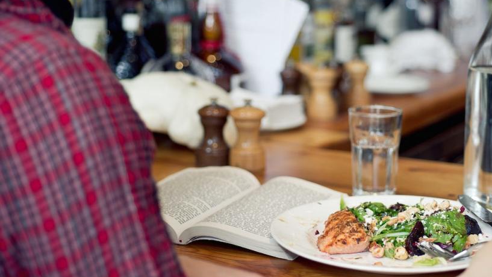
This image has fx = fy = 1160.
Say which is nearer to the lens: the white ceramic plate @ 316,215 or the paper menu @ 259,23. The white ceramic plate
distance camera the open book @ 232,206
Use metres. 1.34 m
